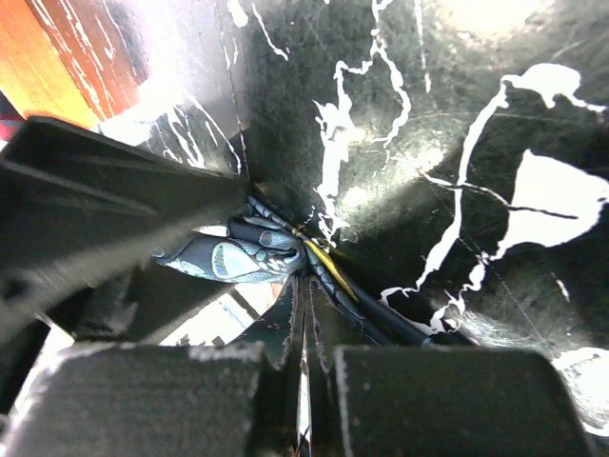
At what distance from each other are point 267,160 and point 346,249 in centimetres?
4.0

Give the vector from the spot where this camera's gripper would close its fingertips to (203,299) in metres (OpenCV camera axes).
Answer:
(-0.049, 0.013, 0.030)

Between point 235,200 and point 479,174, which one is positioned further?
point 235,200

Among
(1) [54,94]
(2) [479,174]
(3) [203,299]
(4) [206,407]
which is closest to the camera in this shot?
(4) [206,407]

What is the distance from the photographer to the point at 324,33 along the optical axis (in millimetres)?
73

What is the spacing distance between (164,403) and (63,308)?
166mm

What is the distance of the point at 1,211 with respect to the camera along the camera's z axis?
0.379 feet

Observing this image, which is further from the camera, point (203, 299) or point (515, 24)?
point (203, 299)

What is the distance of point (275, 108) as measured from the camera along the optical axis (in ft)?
0.337

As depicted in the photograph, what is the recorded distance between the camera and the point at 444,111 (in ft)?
0.208

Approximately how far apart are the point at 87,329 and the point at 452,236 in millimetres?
166

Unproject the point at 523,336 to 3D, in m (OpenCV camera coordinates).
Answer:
(0.048, 0.023, 0.083)

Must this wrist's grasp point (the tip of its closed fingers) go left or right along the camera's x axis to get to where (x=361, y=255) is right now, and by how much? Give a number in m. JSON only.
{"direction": "right", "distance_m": 0.018}

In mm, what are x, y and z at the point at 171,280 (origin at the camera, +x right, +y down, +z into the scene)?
(-68, 24, 184)

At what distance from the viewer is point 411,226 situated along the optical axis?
0.293ft

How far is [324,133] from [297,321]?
0.048 meters

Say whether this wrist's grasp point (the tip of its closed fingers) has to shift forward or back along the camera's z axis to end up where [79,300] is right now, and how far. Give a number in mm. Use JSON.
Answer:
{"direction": "forward", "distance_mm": 25}

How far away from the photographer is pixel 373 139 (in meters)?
0.081

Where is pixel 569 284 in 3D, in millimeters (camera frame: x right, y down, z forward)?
(46, 9, 65)

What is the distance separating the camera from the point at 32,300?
108 millimetres

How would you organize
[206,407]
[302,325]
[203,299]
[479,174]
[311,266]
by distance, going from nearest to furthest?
[206,407] → [479,174] → [302,325] → [311,266] → [203,299]

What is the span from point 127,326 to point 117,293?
0.018 meters

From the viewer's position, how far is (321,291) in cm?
12.1

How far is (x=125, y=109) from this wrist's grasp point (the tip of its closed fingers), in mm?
173

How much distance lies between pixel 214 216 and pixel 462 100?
9.9 cm

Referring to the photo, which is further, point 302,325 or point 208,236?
point 208,236

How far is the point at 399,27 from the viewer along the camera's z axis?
0.197 ft
